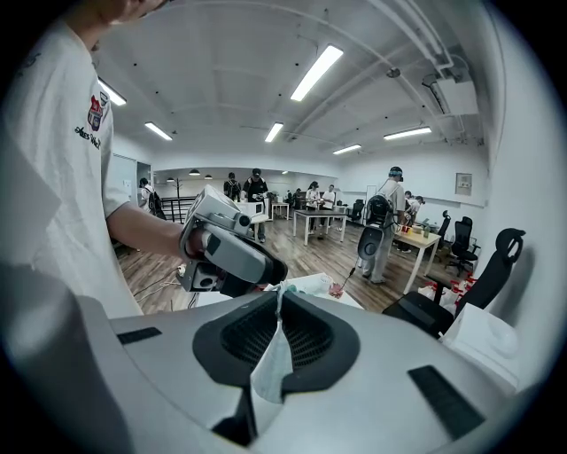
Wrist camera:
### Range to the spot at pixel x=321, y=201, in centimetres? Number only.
377.5

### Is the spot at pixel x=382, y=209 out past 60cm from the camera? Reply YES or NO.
YES

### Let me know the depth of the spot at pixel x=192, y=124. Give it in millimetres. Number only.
3504

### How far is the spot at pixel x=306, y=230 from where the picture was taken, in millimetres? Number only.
3114

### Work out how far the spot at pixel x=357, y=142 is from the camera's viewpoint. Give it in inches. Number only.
160.2

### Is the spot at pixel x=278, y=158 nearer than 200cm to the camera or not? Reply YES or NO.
NO

